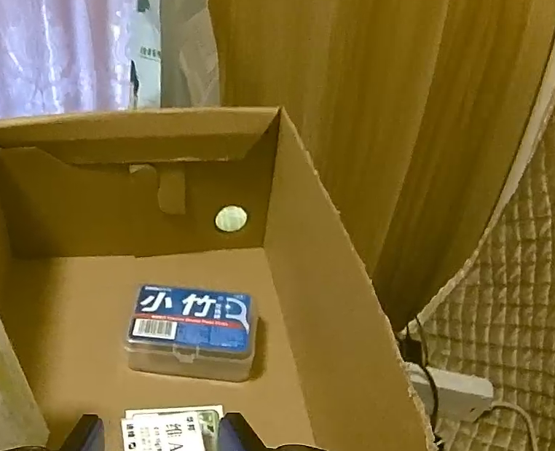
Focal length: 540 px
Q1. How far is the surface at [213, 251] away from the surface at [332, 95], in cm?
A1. About 32.2 cm.

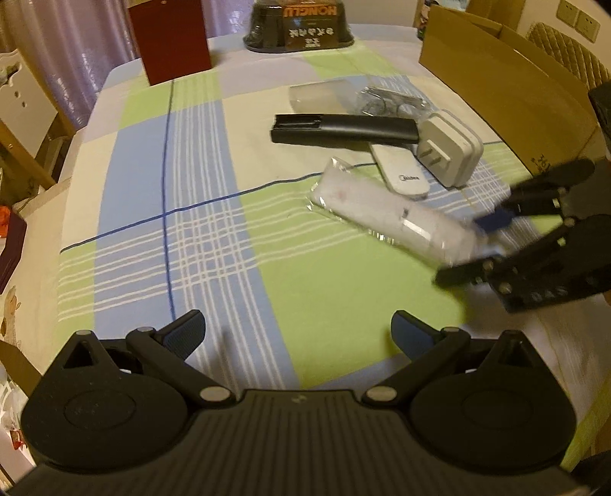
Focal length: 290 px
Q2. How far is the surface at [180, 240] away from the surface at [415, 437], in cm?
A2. About 22.0 cm.

